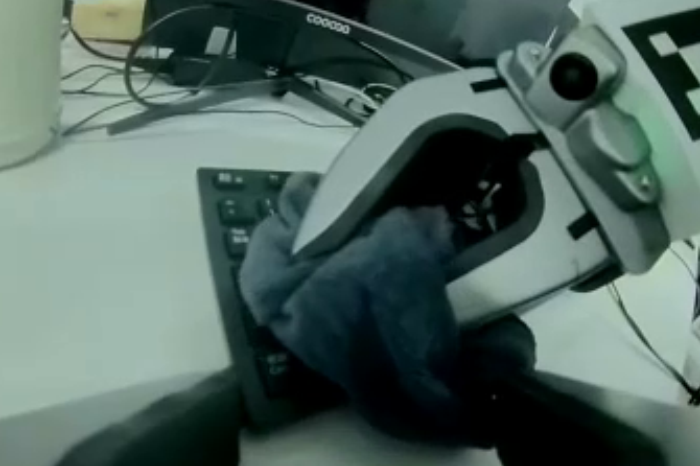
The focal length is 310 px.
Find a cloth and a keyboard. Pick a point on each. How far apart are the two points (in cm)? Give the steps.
Cloth: at (366, 316), depth ≈ 10.0 cm
Keyboard: at (278, 387), depth ≈ 9.8 cm
Difference in the image plane ≈ 3.9 cm
Depth difference = 10.0 - 9.8 = 0.2 cm
Straight-line distance = √(difference in the image plane² + depth difference²) = √(3.9² + 0.2²) = 3.9 cm
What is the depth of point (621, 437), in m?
0.028
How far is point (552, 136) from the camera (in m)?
0.124
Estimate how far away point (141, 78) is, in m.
0.271
